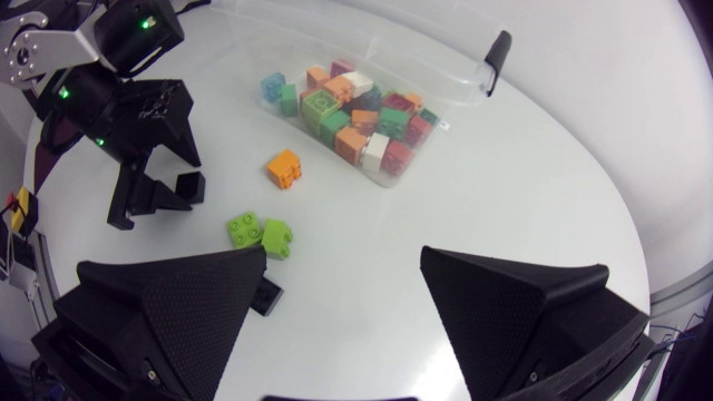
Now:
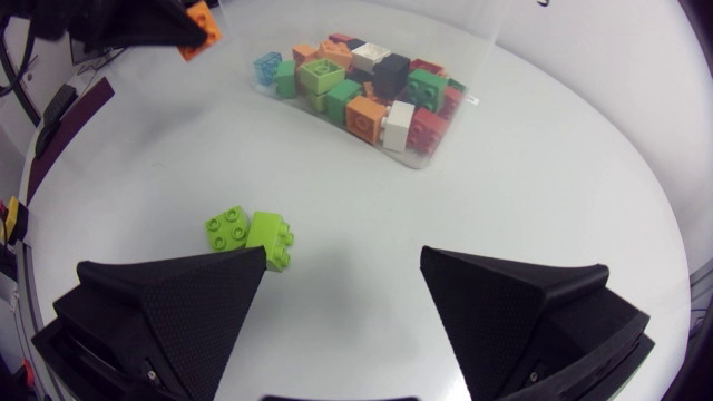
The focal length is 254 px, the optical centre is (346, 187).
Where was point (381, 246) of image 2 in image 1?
[356, 245]
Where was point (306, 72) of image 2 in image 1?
[306, 105]
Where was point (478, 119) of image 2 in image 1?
[446, 143]
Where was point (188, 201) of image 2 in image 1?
[208, 203]
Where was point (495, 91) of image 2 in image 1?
[468, 115]
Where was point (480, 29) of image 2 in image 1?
[434, 110]
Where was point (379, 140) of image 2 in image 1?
[359, 163]
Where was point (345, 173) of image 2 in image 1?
[333, 187]
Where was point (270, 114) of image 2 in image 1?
[273, 130]
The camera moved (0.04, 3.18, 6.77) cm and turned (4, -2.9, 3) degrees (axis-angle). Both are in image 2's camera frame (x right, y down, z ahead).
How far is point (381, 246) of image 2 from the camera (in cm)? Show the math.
In image 1: (356, 245)
Lens distortion: small
With the camera's turn undone = (356, 245) rotated by (-4, 2.9, -3) degrees = (373, 263)
Parallax in y = 263 - 246 = 17 px
Pixels from centre = 263 - 187 = 76 px
Depth = (focal length · move down - pixels from centre · move ahead) / parallax = (254 · 3.18 - 76 · 6.77) / 17 = (807.72 - 514.52) / 17 = 293.2 / 17 = 17.2 cm
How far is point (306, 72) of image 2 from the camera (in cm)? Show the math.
In image 1: (306, 105)
Lens distortion: too large to triangulate
Estimated depth ≈ 20.5 cm
